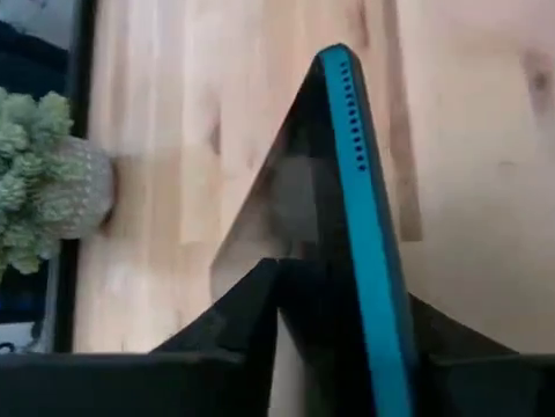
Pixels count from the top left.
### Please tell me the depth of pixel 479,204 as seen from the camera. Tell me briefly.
Close to 15.2 centimeters.

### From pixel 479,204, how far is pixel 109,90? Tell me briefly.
Best guess: 40.8 centimeters.

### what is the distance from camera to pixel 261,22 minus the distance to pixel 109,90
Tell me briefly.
Close to -16.2 centimeters.

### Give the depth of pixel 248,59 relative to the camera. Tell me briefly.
Roughly 26.7 centimeters from the viewpoint.

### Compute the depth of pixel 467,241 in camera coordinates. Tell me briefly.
About 15.2 centimeters.

